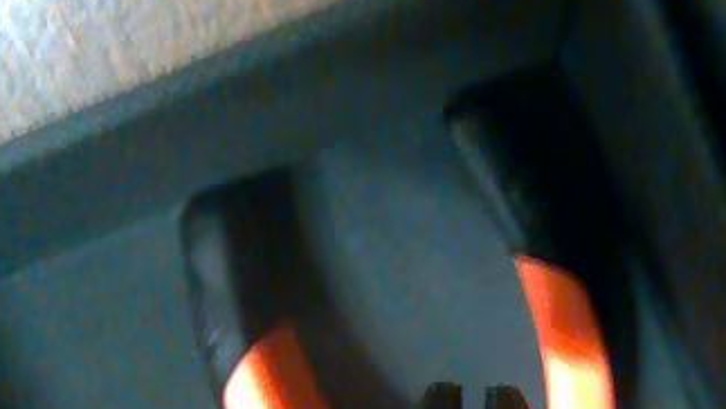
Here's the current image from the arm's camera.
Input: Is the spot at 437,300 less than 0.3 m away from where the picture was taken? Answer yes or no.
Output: yes
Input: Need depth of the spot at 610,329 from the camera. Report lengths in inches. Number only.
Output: 5.0
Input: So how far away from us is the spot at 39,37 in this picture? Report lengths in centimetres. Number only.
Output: 14.6
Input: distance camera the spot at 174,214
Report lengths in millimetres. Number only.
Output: 144
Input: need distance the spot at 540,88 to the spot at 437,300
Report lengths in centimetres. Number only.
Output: 4.3
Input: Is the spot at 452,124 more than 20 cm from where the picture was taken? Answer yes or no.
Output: no
